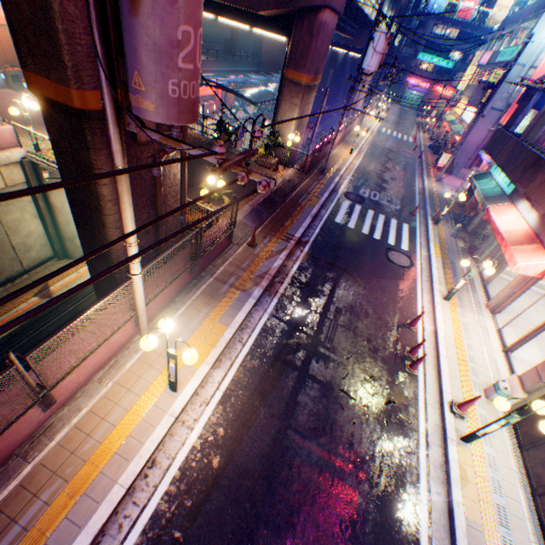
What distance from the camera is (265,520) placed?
523 cm

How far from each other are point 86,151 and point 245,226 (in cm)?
676

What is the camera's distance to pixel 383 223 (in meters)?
15.9

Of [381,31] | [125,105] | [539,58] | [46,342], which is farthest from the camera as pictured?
[539,58]

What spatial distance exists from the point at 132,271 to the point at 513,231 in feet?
44.2

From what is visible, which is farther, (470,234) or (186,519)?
(470,234)

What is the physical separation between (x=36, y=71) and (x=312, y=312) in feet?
28.9

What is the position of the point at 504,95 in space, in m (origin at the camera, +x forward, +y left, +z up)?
(22.20, -18.91, 14.40)

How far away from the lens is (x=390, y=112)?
5153 cm

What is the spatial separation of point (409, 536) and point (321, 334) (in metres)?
4.88

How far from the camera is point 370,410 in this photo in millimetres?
7320

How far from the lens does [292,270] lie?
35.8 ft

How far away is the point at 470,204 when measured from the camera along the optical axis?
17469 millimetres

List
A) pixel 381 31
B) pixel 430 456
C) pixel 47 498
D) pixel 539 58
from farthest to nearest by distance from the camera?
pixel 539 58 > pixel 381 31 > pixel 430 456 > pixel 47 498

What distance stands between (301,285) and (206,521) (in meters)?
7.10

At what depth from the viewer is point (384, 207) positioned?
1769 centimetres

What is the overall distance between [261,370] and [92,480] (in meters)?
4.04

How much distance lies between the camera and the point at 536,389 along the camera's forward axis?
24.1 ft

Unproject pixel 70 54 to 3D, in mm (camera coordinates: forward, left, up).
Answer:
(4535, 3366, 3621)

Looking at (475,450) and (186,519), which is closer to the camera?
(186,519)

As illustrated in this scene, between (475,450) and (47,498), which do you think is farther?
(475,450)

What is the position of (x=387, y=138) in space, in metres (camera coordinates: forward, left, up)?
(33.84, -14.33, 16.66)

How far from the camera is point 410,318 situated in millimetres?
10359
